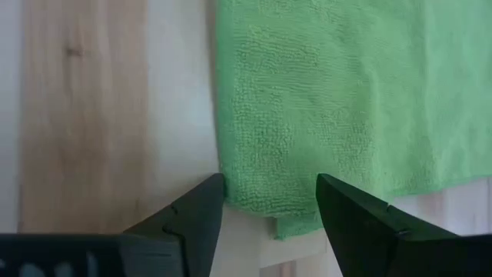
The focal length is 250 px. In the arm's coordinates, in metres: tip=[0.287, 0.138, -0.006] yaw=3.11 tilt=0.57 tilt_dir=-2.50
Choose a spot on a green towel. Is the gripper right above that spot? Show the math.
Green towel: at (354, 99)
Spot straight below the gripper: (263, 179)
Gap right in the picture: about 0.060 m
Gap up in the picture: about 0.041 m
Picture right, in the arm's axes = (cos(yaw), sin(yaw)) = (cos(3.11), sin(3.11)) = (-1.000, 0.032)
Picture up, in the arm's axes = (-sin(yaw), cos(yaw)) = (-0.032, -1.000)
Move = gap right * picture right + gap up * picture up = 0.060 * (-1.000, 0.032) + 0.041 * (-0.032, -1.000) = (-0.061, -0.039) m
Goal = tip + move = (0.287, 0.138) + (-0.061, -0.039) = (0.226, 0.099) m
Length of the move = sqrt((-0.061)^2 + (-0.039)^2) = 0.072 m
Lined up (within 0.02 m)? 0.072 >= 0.02, so no
